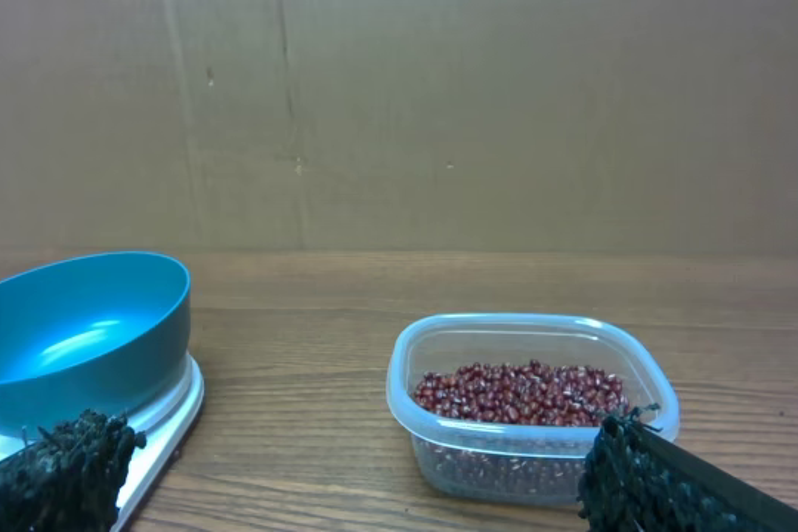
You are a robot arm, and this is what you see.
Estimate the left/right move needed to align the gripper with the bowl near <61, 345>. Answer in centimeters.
Should be 24.5 cm left.
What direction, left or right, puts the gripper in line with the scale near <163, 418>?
Left, no doubt.
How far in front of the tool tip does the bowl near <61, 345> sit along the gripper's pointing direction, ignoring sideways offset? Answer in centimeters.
About 24.7 cm.
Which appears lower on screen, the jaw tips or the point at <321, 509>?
The point at <321, 509> is lower in the picture.
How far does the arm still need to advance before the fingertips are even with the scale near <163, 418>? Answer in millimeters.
183 mm ahead.
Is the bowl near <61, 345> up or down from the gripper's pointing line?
You'd move down.
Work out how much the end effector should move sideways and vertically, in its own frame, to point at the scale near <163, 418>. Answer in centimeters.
Shift 14.0 cm left and 16.3 cm down.
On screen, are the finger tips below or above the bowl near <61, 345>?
The finger tips appear below the bowl near <61, 345> in the photo.
